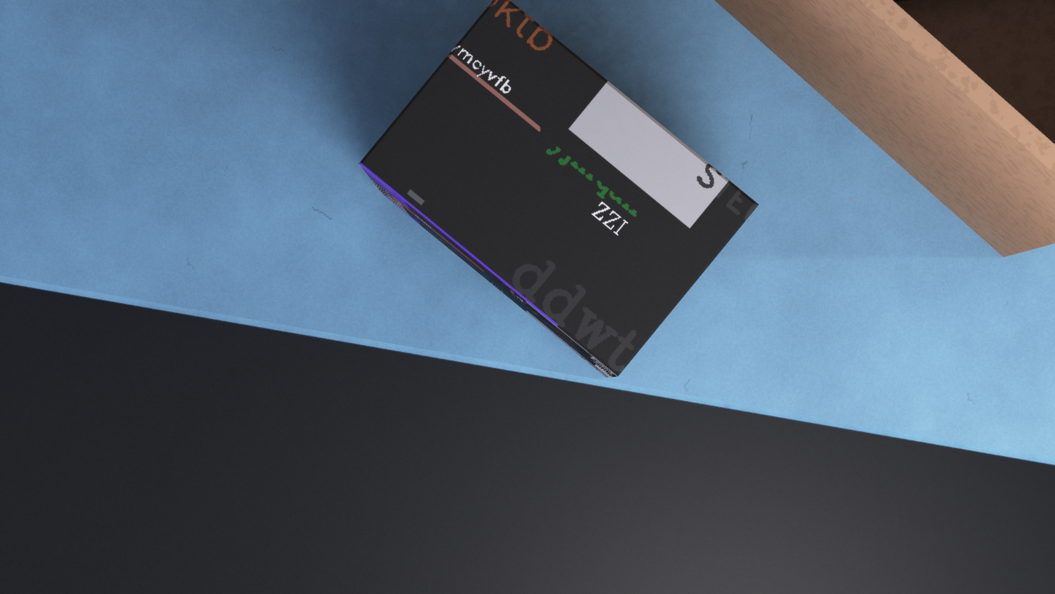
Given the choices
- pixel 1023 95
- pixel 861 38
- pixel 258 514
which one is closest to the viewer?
pixel 861 38

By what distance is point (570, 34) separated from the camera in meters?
1.15

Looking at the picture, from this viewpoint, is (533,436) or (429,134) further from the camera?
(533,436)

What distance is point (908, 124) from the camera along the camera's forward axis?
1.06 m

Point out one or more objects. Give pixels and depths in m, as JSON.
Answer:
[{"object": "box", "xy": [556, 187], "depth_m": 0.991}]

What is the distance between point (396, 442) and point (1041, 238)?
84.0cm

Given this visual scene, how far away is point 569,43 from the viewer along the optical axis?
1153mm

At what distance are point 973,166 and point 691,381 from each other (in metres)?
0.16

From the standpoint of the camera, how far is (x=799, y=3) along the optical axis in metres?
1.02

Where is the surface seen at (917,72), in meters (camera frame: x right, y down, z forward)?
(0.105, -0.061, 0.962)

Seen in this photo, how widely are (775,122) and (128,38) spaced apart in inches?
8.32

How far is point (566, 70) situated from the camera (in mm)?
992

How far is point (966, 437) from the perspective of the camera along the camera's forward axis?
115.0 cm

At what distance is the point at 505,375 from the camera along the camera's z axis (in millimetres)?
1857

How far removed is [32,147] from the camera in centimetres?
115.2

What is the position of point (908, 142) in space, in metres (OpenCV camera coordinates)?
(0.117, -0.047, 1.091)

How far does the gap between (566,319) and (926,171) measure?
0.18 metres

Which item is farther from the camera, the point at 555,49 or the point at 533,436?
the point at 533,436
